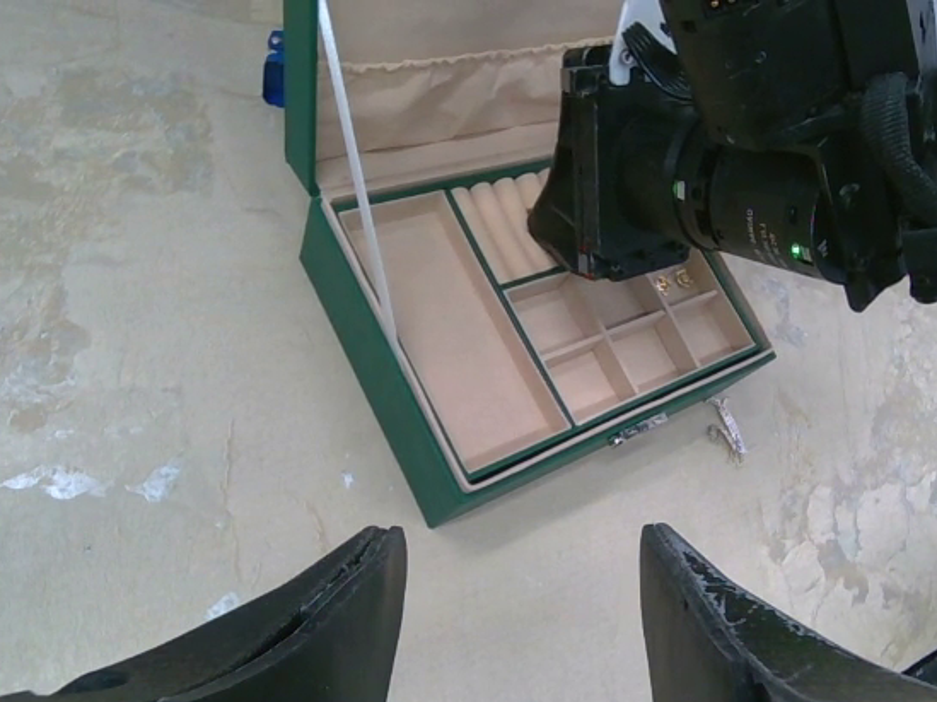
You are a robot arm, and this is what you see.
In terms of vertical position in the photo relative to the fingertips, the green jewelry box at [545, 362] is further up.
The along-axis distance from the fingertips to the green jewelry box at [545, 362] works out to 7.8 inches.
